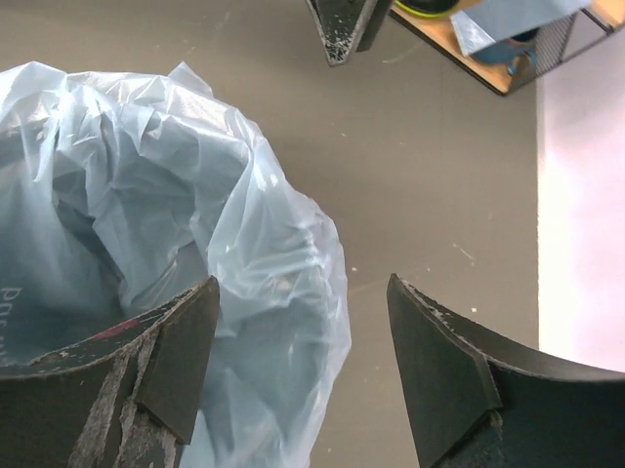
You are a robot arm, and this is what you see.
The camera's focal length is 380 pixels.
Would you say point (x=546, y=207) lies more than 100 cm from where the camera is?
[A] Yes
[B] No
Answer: [B] No
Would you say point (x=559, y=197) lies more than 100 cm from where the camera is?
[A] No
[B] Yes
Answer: [A] No
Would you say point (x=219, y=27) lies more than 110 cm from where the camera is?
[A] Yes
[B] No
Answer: [B] No
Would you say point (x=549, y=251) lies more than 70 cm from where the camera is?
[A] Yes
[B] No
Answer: [B] No
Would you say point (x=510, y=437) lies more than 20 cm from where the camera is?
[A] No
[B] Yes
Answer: [A] No
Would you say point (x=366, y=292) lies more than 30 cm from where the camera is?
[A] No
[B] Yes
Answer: [B] Yes
